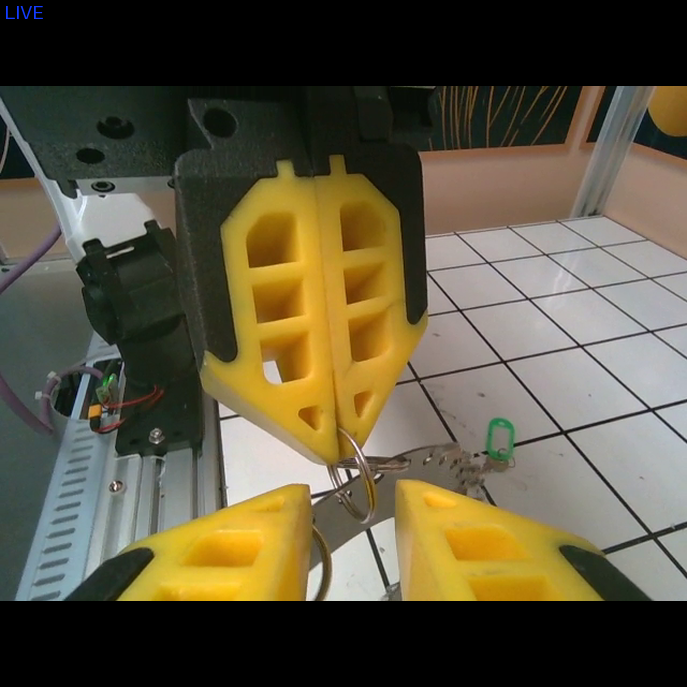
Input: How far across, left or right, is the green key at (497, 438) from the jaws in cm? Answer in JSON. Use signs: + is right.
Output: {"right_cm": 13.4}
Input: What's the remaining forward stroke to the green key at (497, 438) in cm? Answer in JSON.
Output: {"answer_cm": 23.2}
